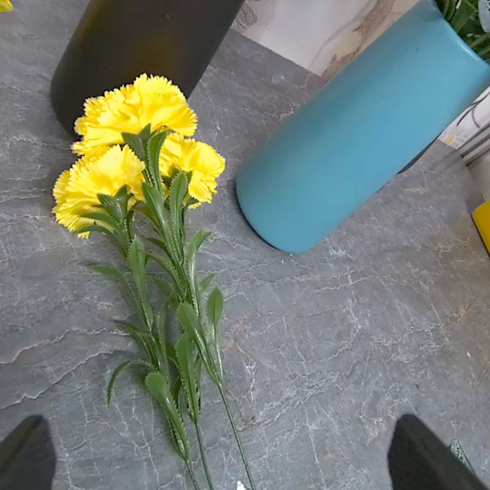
**Question:** Is it accurate to tell a viewer of this photo that the yellow carnation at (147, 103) sits on the right side of the teal vase?
**Answer:** No.

**Question:** If this shot were printed on clear film and looked at from the back, would the yellow carnation appear on the left or right of the teal vase?
**Answer:** Right.

